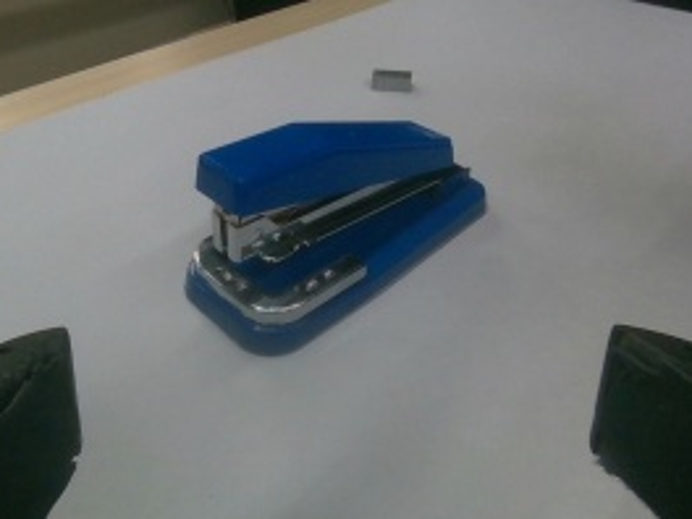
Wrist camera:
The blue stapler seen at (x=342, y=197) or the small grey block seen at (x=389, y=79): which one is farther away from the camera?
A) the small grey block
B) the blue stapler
A)
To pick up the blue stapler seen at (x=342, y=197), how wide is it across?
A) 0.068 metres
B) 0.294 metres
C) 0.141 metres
A)
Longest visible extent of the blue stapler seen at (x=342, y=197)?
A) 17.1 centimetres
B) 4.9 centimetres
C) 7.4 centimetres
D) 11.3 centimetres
D)
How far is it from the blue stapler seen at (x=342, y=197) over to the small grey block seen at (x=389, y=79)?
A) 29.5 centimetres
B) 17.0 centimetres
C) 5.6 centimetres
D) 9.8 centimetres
B)
